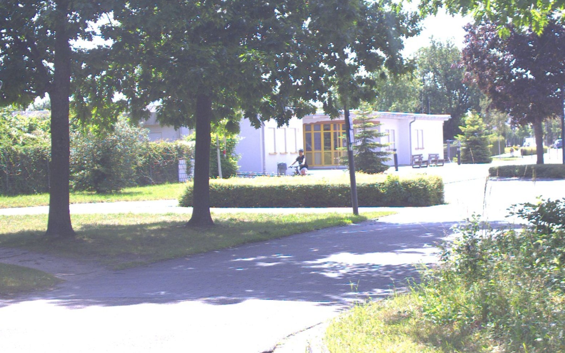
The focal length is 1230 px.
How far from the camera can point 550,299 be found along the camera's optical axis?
9.69m

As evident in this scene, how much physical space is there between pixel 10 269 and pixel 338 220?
34.5 feet

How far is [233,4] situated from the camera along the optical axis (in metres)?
22.5

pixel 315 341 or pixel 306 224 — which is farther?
pixel 306 224

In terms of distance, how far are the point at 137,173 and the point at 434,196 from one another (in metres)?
13.2

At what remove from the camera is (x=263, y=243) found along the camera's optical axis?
73.6ft

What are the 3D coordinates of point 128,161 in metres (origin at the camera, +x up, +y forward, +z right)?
(0.49, 42.10, -5.26)

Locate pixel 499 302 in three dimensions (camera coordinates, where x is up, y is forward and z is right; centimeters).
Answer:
(-102, 1004, 177)

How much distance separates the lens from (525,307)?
32.3ft

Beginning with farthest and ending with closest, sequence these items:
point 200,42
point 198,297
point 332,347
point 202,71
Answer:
point 200,42 → point 202,71 → point 198,297 → point 332,347

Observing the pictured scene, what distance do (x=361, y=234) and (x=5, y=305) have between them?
1029 cm

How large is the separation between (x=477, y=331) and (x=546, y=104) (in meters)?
44.8

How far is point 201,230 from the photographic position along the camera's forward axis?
24.6 m

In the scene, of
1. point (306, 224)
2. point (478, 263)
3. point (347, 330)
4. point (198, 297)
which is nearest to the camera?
point (347, 330)

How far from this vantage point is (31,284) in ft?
53.6

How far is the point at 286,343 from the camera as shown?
1078cm

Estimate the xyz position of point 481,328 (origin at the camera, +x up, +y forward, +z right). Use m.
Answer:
(-1.21, 9.86, 1.60)

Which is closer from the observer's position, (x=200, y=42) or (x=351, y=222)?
(x=200, y=42)

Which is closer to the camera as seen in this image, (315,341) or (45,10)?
(315,341)

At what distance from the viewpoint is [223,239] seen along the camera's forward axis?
23.0 meters

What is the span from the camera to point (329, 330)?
35.4 feet

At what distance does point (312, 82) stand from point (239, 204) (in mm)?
10333

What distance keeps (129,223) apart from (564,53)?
3107 cm
